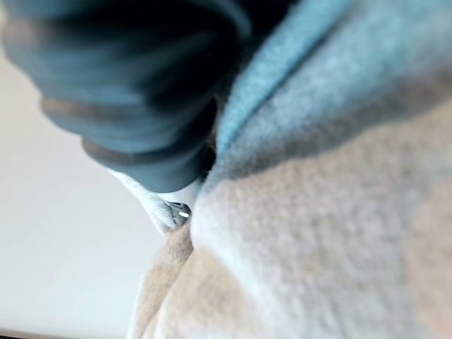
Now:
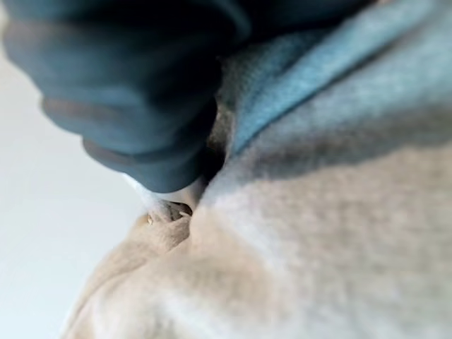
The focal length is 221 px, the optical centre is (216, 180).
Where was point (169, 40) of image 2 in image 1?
on the gripper
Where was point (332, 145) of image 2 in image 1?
moved
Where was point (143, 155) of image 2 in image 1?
on the gripper
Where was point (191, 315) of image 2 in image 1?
out of view
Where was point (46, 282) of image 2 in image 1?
[117, 274]
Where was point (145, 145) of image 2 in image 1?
on the gripper
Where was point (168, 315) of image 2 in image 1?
out of view
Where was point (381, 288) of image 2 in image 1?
out of view
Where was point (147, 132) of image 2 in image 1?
on the gripper
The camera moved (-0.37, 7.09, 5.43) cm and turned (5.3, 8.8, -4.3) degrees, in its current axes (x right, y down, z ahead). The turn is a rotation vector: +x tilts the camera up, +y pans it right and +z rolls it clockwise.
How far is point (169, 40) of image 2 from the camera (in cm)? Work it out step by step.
Match in image 1: it moves with the camera, so can't triangulate
Depth by eye ≈ 5.1 cm
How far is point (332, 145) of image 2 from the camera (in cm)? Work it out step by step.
Match in image 1: it moved, so can't triangulate
Depth by eye ≈ 5.9 cm
